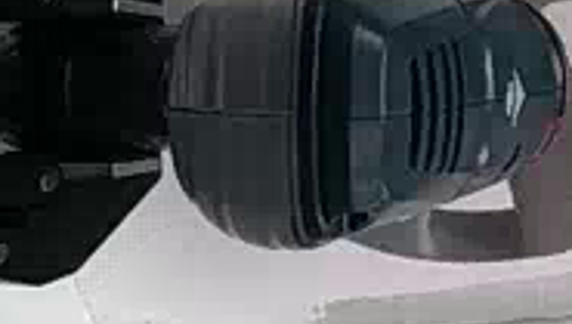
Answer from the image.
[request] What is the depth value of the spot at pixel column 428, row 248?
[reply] about 36.8 cm
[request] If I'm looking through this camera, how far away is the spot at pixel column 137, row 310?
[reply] about 54.0 cm
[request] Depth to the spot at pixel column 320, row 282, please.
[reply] about 50.2 cm
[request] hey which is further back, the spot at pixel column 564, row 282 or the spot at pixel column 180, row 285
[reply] the spot at pixel column 564, row 282
